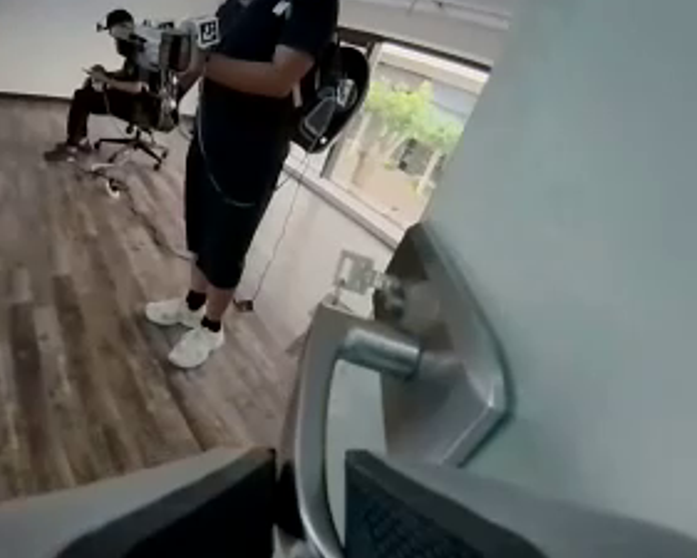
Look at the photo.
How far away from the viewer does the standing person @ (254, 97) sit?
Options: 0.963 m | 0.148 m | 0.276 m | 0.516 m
0.963 m
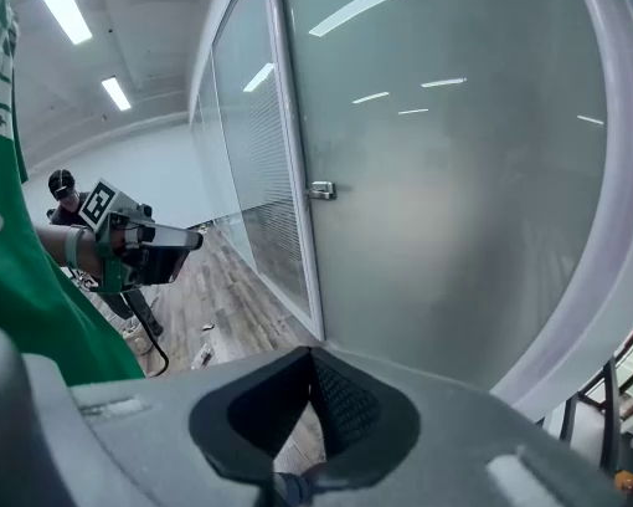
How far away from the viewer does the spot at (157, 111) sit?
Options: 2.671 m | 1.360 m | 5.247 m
2.671 m
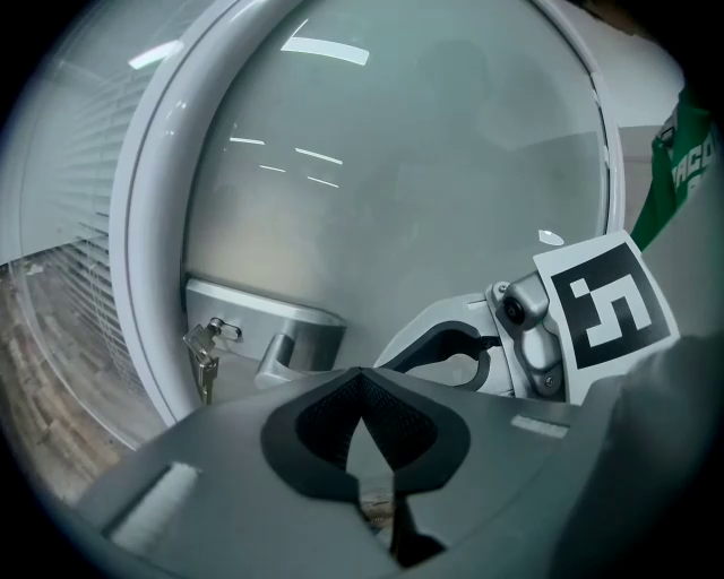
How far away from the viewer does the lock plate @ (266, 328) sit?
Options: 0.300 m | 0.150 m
0.150 m
